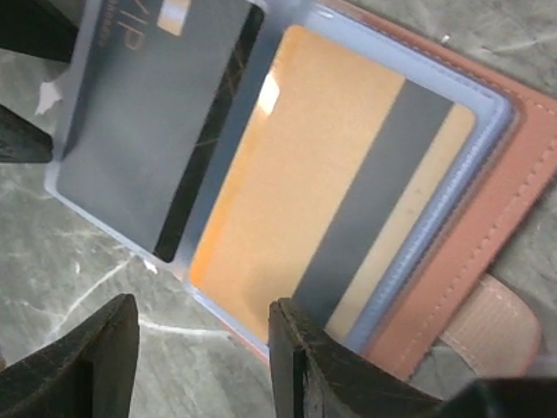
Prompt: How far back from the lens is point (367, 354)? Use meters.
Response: about 0.149 m

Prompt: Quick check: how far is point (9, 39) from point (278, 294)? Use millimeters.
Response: about 142 mm

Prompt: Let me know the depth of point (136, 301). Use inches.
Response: about 7.8 in

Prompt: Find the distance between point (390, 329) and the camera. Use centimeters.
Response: about 14.6 cm

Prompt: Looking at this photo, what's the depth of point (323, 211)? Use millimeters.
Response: about 149 mm

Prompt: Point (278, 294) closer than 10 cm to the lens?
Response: no

